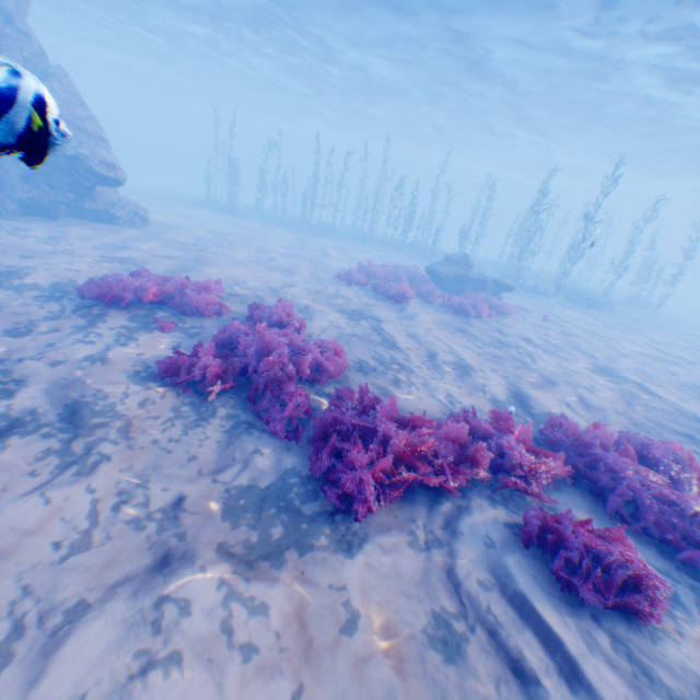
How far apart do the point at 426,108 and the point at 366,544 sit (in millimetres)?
40588

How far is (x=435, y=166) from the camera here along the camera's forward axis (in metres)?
69.9

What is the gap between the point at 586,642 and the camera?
3057mm

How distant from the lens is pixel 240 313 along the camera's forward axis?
28.6ft

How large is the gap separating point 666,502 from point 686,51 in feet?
77.2

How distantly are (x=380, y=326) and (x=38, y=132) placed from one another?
8.37 meters

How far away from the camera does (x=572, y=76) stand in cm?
2144

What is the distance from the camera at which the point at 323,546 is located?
3391 millimetres

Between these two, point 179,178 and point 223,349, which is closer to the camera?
point 223,349

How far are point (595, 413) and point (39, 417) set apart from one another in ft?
31.5

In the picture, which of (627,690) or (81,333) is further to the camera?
(81,333)

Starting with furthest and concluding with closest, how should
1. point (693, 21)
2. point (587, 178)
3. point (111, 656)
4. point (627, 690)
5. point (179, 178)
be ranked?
point (179, 178)
point (587, 178)
point (693, 21)
point (627, 690)
point (111, 656)

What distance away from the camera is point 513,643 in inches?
115

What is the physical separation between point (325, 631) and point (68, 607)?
6.20ft

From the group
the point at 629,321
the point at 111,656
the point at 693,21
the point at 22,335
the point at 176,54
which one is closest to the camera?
the point at 111,656

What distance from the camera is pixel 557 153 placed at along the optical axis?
40.0 metres

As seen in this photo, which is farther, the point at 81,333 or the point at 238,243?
the point at 238,243

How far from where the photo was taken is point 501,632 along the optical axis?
2990 millimetres

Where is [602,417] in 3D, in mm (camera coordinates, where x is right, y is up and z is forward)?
(5352, -1428, 7430)

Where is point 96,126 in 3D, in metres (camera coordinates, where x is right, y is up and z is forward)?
(-12.13, 10.71, 16.77)

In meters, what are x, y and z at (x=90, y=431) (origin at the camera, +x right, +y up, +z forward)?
(-3.07, -0.96, 4.14)

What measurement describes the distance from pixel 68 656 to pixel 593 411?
8.91 meters

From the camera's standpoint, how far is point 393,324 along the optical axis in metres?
10.5
